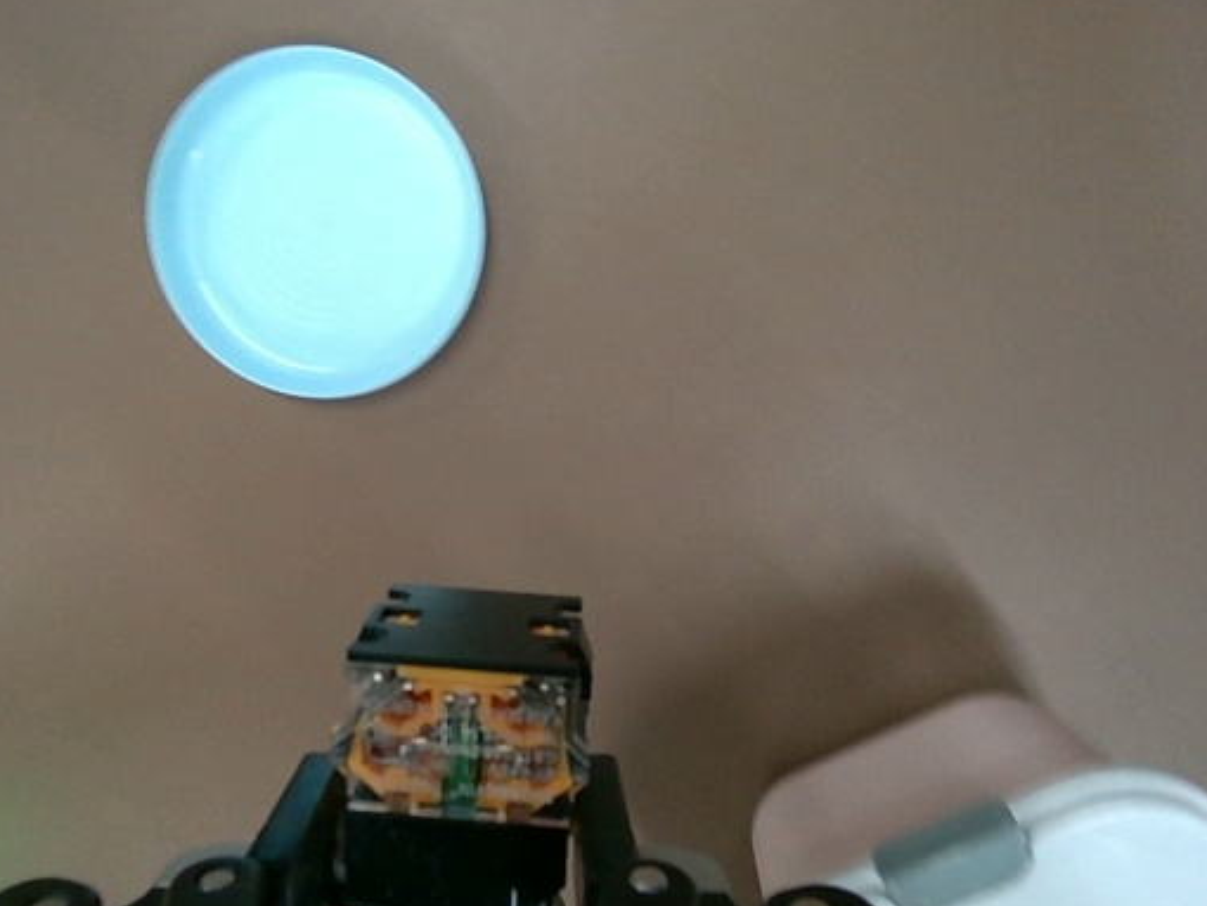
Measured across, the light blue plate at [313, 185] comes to 18.8cm.
